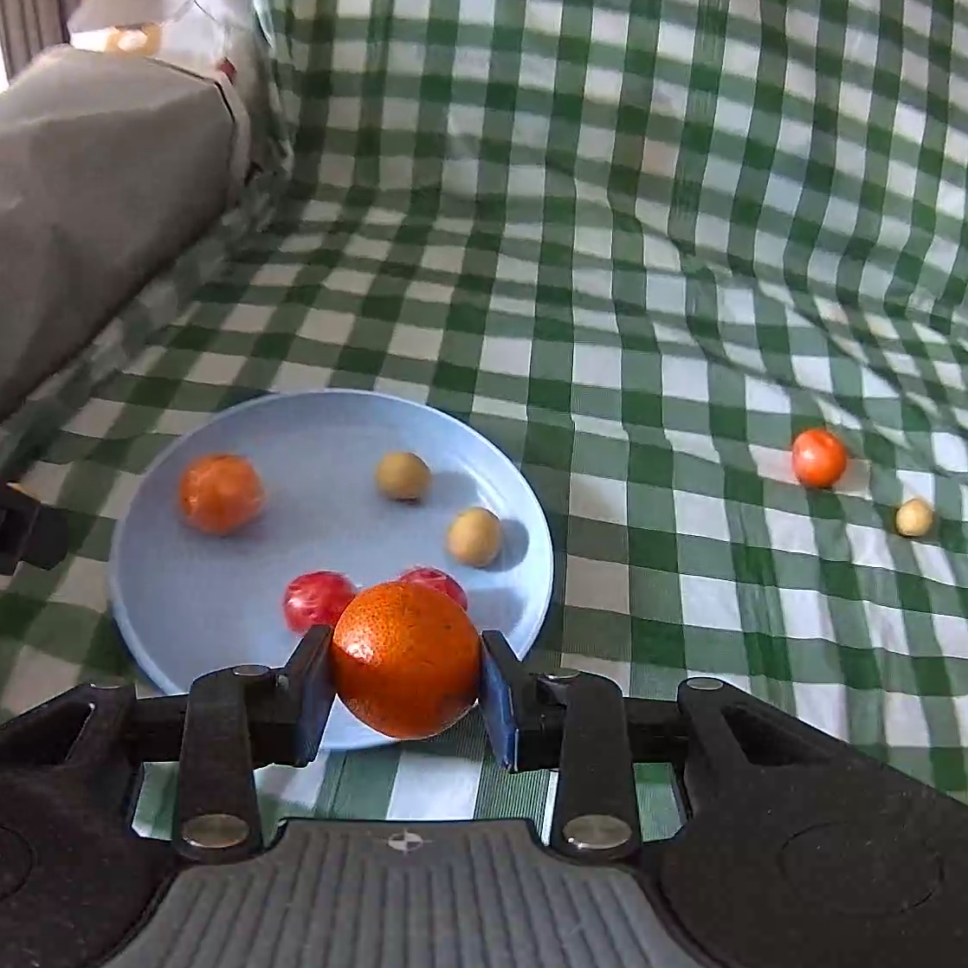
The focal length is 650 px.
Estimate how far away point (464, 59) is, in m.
0.495
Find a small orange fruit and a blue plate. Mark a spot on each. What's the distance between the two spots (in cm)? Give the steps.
Small orange fruit: pixel (220, 491), depth ~ 28.8 cm
Blue plate: pixel (196, 604), depth ~ 27.6 cm
Offset in the image plane ~ 5.1 cm
Depth offset = 28.8 - 27.6 = 1.2 cm
Distance = sqrt(offset in the image plane**2 + depth offset**2) = sqrt(5.1**2 + 1.2**2) = 5.2 cm
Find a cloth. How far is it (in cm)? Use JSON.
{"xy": [653, 197], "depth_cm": 52.2}
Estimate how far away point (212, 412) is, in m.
0.366
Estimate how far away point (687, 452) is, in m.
0.370
